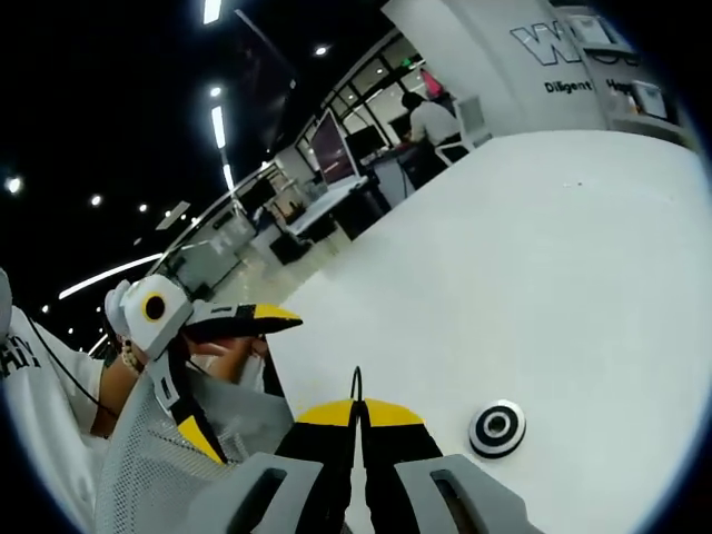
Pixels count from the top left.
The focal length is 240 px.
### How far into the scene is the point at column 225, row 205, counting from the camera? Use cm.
Looks like 465.5 centimeters.

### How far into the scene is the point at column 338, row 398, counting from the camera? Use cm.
Looks like 24.0 centimeters.

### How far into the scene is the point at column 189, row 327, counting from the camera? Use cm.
Looks like 18.3 centimeters.

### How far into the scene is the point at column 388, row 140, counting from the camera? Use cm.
Looks like 369.2 centimeters.

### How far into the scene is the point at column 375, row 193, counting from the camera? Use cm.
Looks like 77.3 centimeters.

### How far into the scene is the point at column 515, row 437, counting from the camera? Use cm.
Looks like 10.4 centimeters.

